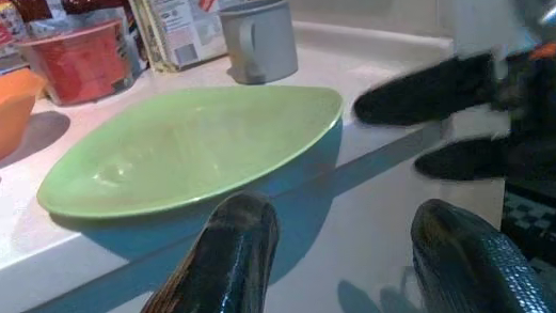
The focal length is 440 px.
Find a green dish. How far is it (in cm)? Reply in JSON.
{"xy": [147, 167], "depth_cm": 32.2}
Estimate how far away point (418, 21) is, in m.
0.40
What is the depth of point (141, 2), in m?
0.56
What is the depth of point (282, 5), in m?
0.45
